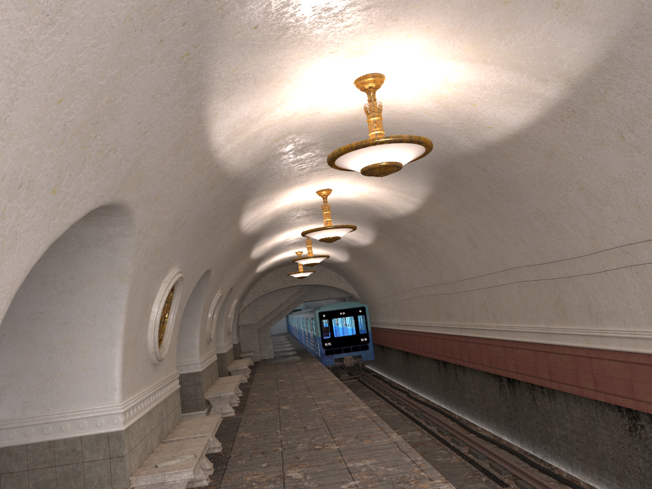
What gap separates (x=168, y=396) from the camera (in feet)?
25.6

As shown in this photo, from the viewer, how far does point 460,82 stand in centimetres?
548

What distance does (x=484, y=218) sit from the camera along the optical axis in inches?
344

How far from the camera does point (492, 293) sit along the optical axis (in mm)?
10171

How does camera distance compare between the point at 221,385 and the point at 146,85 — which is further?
the point at 221,385

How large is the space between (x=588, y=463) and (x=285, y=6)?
739 cm

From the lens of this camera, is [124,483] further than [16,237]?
Yes

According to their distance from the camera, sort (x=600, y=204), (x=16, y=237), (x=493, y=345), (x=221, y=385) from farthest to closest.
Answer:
(x=221, y=385) → (x=493, y=345) → (x=600, y=204) → (x=16, y=237)

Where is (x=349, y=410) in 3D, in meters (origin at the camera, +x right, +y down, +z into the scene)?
(0.43, 3.06, 10.43)

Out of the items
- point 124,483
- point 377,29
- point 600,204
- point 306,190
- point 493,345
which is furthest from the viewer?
point 493,345

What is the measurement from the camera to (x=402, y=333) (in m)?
18.0

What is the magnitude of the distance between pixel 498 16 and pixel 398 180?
4.93 meters

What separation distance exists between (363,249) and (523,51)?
473 inches

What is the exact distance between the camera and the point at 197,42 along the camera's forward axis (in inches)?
135

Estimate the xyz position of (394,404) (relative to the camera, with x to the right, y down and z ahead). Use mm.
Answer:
(1991, 4658, 16425)

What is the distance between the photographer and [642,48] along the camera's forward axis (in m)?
4.12

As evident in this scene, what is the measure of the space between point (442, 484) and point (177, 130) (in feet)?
13.9

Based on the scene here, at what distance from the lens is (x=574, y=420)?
815 cm

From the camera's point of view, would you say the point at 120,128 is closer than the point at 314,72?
Yes

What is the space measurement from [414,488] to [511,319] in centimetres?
471

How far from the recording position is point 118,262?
5153mm

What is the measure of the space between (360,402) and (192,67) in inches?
346

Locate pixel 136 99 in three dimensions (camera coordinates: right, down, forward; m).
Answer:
(-1.13, -0.87, 3.38)
